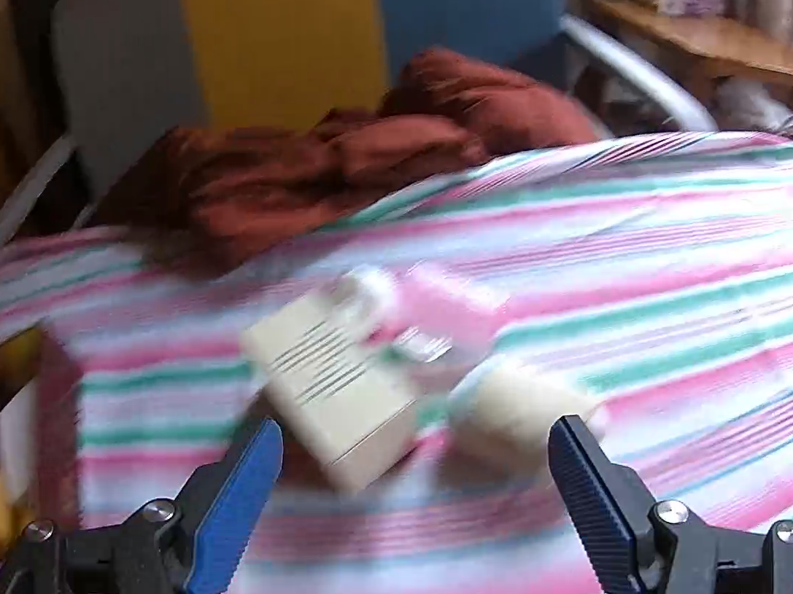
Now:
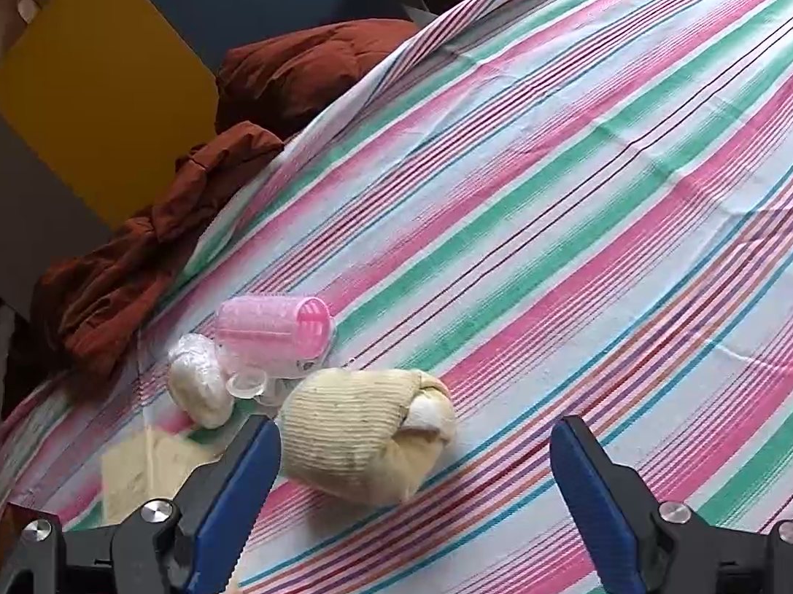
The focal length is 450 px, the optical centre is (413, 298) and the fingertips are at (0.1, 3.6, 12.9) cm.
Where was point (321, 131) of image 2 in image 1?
[522, 171]
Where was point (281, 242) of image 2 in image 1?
[463, 240]
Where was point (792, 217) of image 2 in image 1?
out of view
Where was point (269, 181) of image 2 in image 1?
[463, 185]
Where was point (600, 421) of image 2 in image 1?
[678, 479]
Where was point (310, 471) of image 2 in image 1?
[488, 436]
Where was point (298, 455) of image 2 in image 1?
[486, 420]
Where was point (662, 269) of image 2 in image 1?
[739, 399]
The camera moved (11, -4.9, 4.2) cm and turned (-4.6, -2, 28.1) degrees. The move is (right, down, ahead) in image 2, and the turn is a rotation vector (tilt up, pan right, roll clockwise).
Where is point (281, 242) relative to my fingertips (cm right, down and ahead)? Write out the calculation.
In image 1: (463, 240)
Lens distortion: small
With the camera's turn undone = (463, 240) rotated by (4.6, 2, -28.1) degrees = (437, 183)
Disparity in x = 437 - 281 = 156 px
Pixels from centre = 437 - 413 = 24 px
Depth = (focal length · move right - pixels from centre · move ahead) / disparity = (450 · 11 - 24 · 4.2) / 156 = (4950 - 100.8) / 156 = 4849.2 / 156 = 31.1 cm
Right of the camera ≈ -9.5 cm
Down from the camera ≈ -4.0 cm
Offset = (right, down, depth) - fingertips = (-9.5, -4.0, 31.1) - (0.1, 3.6, 12.9) = (-9.6, -7.6, 18.2) cm
Between the fingers? no
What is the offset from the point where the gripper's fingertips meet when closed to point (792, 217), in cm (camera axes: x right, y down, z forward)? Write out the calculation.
In image 1: out of view, so can't triangulate
Estimated depth ≈ 16.0 cm
Right of the camera ≈ 18.7 cm
Down from the camera ≈ -4.0 cm
Offset = (right, down, depth) - fingertips = (18.7, -4.0, 16.0) - (0.1, 3.6, 12.9) = (18.6, -7.6, 3.1) cm
Between the fingers? no
